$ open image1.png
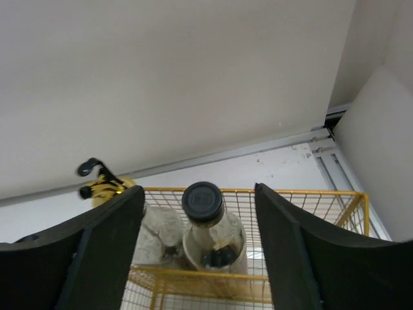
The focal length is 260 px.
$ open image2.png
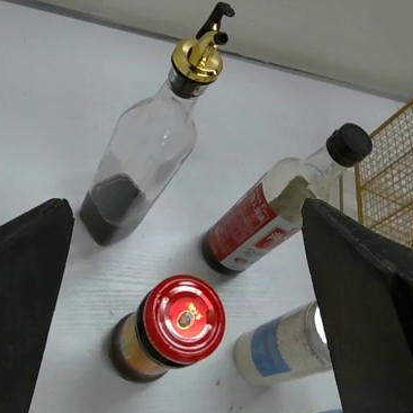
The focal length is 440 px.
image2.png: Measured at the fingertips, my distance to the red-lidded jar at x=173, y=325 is twenty-one centimetres.
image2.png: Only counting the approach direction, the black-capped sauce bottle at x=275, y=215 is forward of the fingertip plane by thirteen centimetres.
